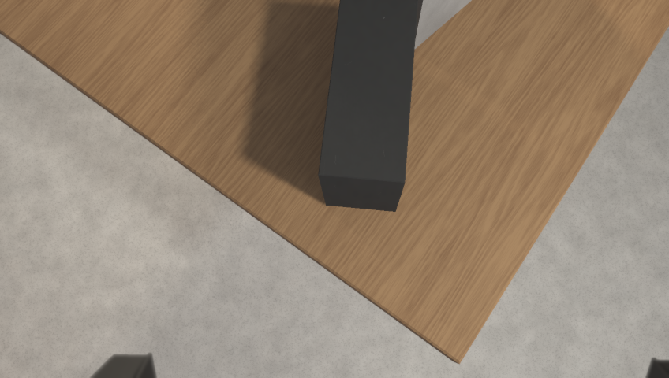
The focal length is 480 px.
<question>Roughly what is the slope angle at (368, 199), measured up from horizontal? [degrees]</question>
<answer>90 degrees</answer>
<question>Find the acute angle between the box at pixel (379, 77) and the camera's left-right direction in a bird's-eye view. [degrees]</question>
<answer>84 degrees</answer>
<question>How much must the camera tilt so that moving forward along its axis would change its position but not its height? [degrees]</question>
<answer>73 degrees</answer>
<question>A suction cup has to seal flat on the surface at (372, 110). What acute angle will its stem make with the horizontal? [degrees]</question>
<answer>90 degrees</answer>
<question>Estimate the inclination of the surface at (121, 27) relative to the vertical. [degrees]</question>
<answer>90 degrees</answer>
